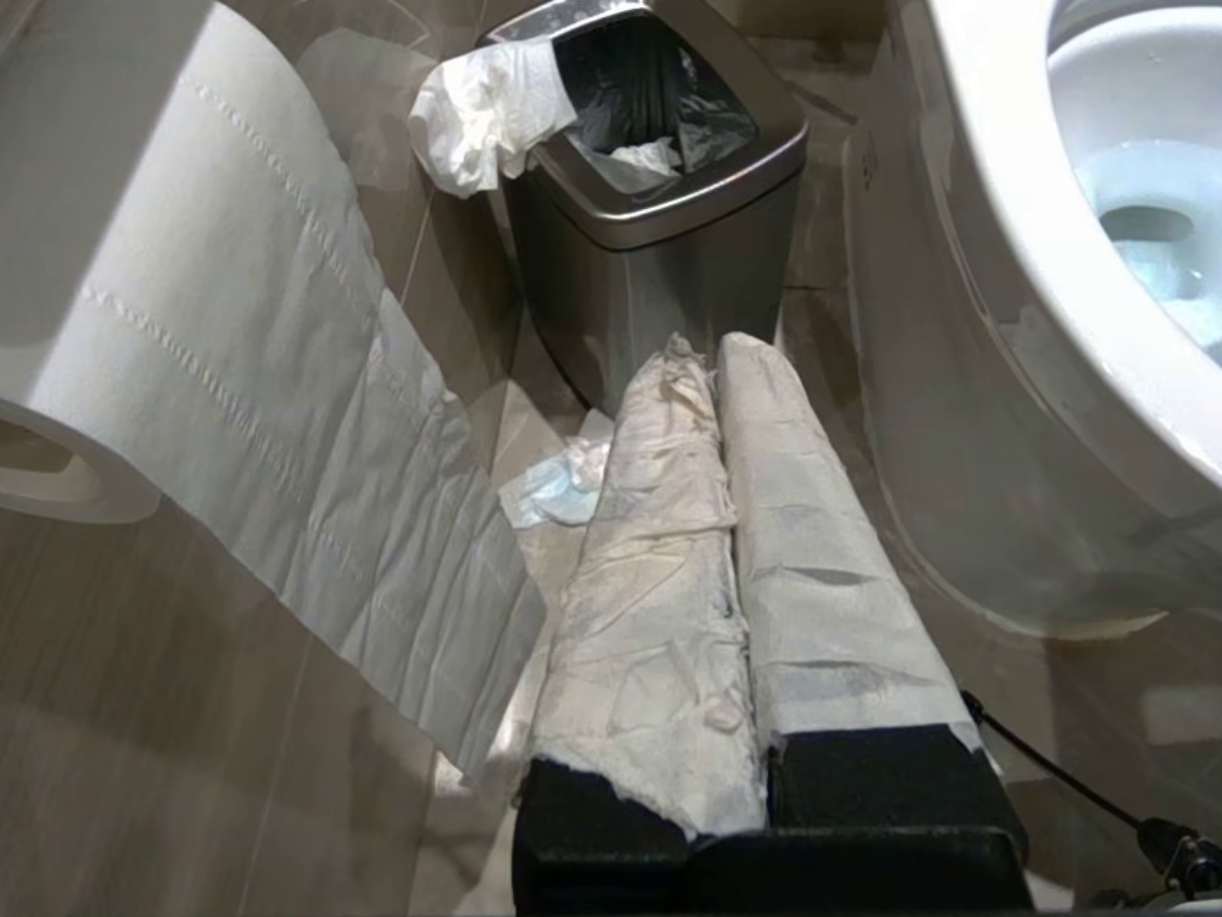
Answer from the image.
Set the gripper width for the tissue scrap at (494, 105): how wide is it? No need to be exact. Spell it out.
one hundred seven millimetres
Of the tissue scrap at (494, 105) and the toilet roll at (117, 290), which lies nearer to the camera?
the toilet roll
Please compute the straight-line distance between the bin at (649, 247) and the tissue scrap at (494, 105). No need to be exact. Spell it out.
one hundred forty-six millimetres
